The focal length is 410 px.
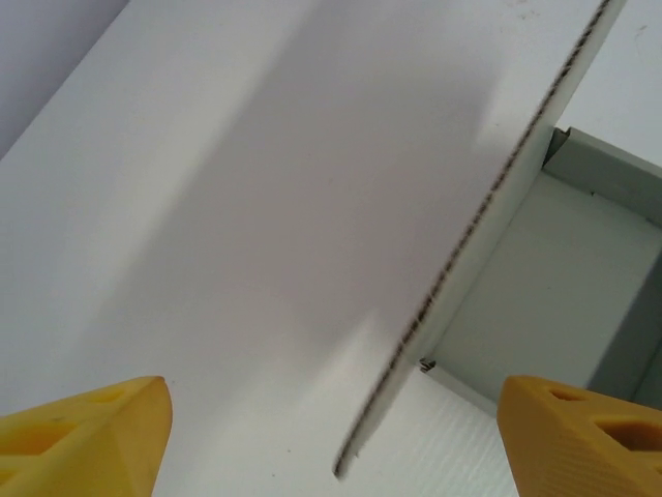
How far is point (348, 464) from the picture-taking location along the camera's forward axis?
22.4 cm

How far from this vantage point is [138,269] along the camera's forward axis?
0.889 feet

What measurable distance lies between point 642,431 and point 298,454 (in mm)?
194

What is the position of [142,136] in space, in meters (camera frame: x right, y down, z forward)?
(-0.136, -0.083, 0.297)

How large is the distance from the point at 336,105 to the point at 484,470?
0.790ft

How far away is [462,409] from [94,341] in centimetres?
23.2

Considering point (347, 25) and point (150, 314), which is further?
point (347, 25)

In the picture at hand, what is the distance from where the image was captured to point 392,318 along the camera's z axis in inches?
9.49

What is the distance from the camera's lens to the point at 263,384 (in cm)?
24.2

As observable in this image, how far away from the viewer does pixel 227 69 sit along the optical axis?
301mm

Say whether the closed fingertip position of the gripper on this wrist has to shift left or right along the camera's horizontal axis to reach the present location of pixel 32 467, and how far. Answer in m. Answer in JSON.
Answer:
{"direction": "left", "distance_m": 0.045}

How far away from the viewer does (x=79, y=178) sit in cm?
29.5

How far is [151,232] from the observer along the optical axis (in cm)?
27.6

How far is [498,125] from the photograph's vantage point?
0.26 meters

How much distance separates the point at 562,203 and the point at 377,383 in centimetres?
15.5

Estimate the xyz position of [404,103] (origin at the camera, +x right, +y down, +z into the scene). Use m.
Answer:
(0.053, -0.099, 0.275)

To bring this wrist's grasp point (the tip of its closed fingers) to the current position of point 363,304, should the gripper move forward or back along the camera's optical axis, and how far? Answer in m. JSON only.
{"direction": "forward", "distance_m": 0.152}

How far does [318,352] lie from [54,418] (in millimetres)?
178

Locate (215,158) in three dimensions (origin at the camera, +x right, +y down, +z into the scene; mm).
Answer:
(-78, -63, 284)

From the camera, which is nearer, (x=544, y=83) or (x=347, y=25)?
(x=544, y=83)

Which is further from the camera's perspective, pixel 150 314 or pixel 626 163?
pixel 150 314

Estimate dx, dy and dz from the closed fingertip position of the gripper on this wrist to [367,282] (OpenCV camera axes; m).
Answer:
(0.023, -0.014, 0.155)

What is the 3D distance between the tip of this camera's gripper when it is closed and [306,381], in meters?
0.15

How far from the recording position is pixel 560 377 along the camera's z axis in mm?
221

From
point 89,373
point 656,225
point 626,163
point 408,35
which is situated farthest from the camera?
point 408,35

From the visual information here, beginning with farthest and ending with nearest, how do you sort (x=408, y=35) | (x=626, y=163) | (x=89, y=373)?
(x=408, y=35), (x=89, y=373), (x=626, y=163)

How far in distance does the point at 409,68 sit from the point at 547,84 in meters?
0.09
